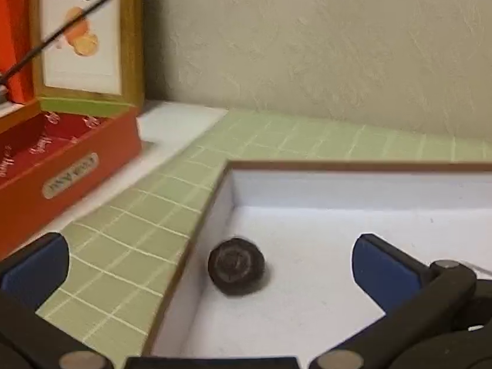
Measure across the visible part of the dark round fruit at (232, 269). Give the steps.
Actual span ≈ 3.8 cm
Edge pixels: (212, 281), (261, 253)
Span in pixels = √((261 - 212)² + (281 - 253)²) = 56 px
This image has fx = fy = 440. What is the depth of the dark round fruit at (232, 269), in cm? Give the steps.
Depth = focal length · actual span / span in pixels = 440 · 3.8 / 56 = 29.9 cm
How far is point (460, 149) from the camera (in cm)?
43.5
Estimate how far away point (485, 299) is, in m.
0.08
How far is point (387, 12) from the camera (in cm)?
48.9
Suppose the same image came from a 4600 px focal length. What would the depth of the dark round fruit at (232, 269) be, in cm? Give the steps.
Depth = focal length · actual span / span in pixels = 4600 · 3.8 / 56 = 312.1 cm
